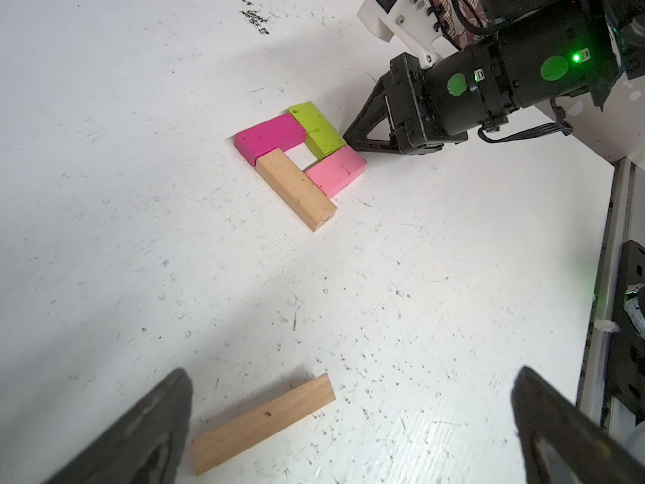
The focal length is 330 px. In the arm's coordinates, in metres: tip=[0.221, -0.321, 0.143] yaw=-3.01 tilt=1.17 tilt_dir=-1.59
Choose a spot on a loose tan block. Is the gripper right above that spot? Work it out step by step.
Loose tan block: at (261, 421)
Going straight down, the gripper lands at: (286, 426)
Error right in the picture ≈ -0.013 m
Error up in the picture ≈ 0.003 m
Picture right, in the arm's axes = (cos(yaw), sin(yaw)) = (cos(-3.01), sin(-3.01)) = (-0.991, -0.131)
Picture up, in the arm's axes = (-sin(yaw), cos(yaw)) = (0.131, -0.991)
Move = error right × picture right + error up × picture up = -0.013 × (-0.991, -0.131) + 0.003 × (0.131, -0.991) = (0.013, -0.001) m
Target = tip + move = (0.221, -0.321) + (0.013, -0.001) = (0.234, -0.322) m
Distance to move = √(0.013² + (-0.001)²) = 0.013 m
Lined up (within 0.02 m)? 0.013 < 0.02, so yes
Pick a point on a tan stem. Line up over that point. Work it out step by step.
Tan stem: at (297, 189)
Going straight down, the gripper lands at: (286, 426)
Error right in the picture ≈ -0.008 m (as if seen from straight overhead; perspective puts the point's pixel right of the landing spot)
Error up in the picture ≈ 0.157 m
Picture right, in the arm's axes = (cos(yaw), sin(yaw)) = (cos(-3.01), sin(-3.01)) = (-0.991, -0.131)
Picture up, in the arm's axes = (-sin(yaw), cos(yaw)) = (0.131, -0.991)
Move = error right × picture right + error up × picture up = -0.008 × (-0.991, -0.131) + 0.157 × (0.131, -0.991) = (0.028, -0.155) m
Target = tip + move = (0.221, -0.321) + (0.028, -0.155) = (0.249, -0.476) m
Distance to move = √(0.028² + (-0.155)²) = 0.158 m
Lined up before moving (within 0.02 m)? 0.158 ≥ 0.02, so no
